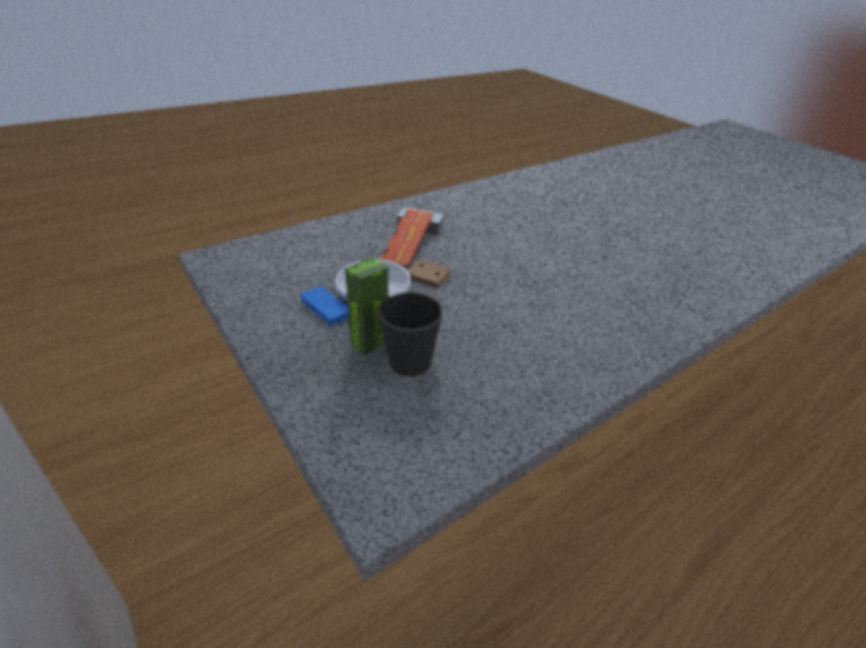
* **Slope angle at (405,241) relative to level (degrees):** 12
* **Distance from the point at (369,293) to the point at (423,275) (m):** 0.217
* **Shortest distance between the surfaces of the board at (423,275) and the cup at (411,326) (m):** 0.154
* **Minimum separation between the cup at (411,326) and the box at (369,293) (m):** 0.010
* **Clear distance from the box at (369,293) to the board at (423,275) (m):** 0.146
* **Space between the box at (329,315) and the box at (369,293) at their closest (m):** 0.050
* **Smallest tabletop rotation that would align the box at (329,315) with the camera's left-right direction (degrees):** 48
